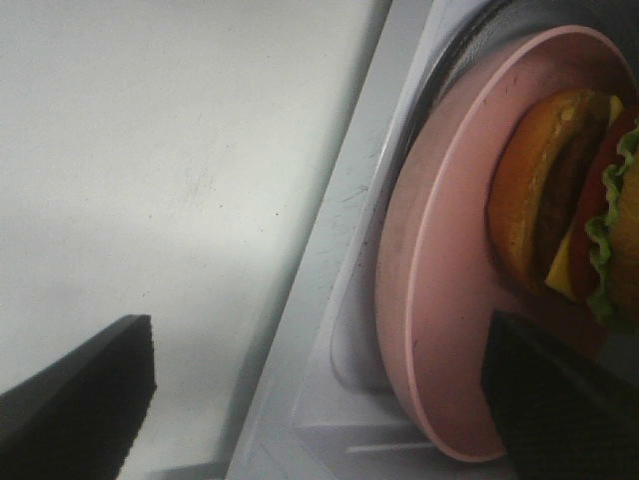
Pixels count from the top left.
Q1. Which direction along each gripper axis, and how far, to get the fingertips on the burger near (x=559, y=200)? No need to be exact. Write numbers in words.
A1. eleven centimetres to the right, zero centimetres up, eleven centimetres forward

Q2. Robot, how far forward along the gripper's pointing direction is the plate near (x=439, y=271) from your fingertips? No need to be exact. Write numbers in words.
A2. twelve centimetres

Q3. How much lateral travel brings the tool tip in line with the plate near (x=439, y=271)? No need to be exact. Write numbers in words.
A3. six centimetres to the right

